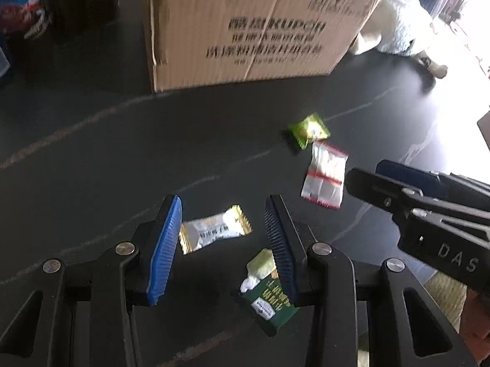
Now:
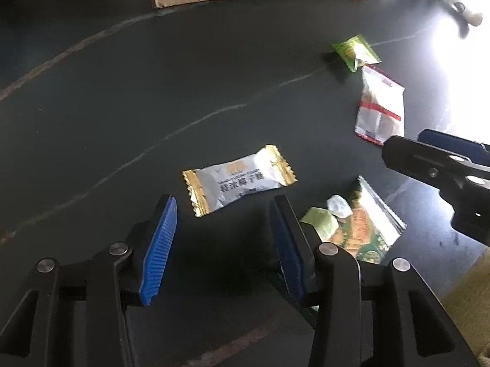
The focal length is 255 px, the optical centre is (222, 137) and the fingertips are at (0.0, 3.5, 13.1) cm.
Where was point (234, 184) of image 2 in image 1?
[209, 233]
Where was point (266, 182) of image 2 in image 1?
[230, 232]
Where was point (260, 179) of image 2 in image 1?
[226, 230]
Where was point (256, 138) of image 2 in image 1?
[226, 200]
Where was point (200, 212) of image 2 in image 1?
[186, 250]
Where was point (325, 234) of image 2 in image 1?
[270, 268]
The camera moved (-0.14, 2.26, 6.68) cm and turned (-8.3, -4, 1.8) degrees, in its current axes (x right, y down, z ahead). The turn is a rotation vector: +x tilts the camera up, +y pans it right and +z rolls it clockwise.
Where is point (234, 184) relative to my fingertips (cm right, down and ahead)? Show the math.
Same point in image 1: (209, 233)
Lens distortion: small
Corrected for the turn = (209, 233) rotated by (8.3, 4, -1.8) degrees = (229, 193)
Parallax in y = 193 - 184 = 9 px, too small to triangulate
Depth by eye ~ 13.2 cm
Right of the camera = (x - centre x) * depth / focal length = (234 - 222) * 13.2 / 255 = 0.6 cm
Down from the camera = (y - centre y) * depth / focal length = (184 - 137) * 13.2 / 255 = 2.4 cm
From the fingertips = (right, down, depth) - fingertips = (0.6, 2.4, 13.2) - (0.0, 3.5, 13.1) = (0.6, -1.1, 0.1) cm
Between the fingers? yes
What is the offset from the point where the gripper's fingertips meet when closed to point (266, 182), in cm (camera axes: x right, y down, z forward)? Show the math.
Same point in image 1: (230, 232)
Lens distortion: small
Corrected for the turn = (230, 232) rotated by (8.3, 4, -1.8) degrees = (250, 192)
Parallax in x = 250 - 266 = -16 px
Pixels from centre = 250 - 222 = 28 px
Depth = (focal length * move right - pixels from centre * move ahead) / parallax = (255 * (-0.14) - 28 * 6.68) / (-16) = (-35.7 - 187.04) / (-16) = -222.74 / (-16) = 13.9 cm
Right of the camera = (x - centre x) * depth / focal length = (266 - 222) * 13.9 / 255 = 2.4 cm
Down from the camera = (y - centre y) * depth / focal length = (182 - 137) * 13.9 / 255 = 2.5 cm
From the fingertips = (right, down, depth) - fingertips = (2.4, 2.5, 13.9) - (0.0, 3.5, 13.1) = (2.4, -1.0, 0.8) cm
Between the fingers? maybe
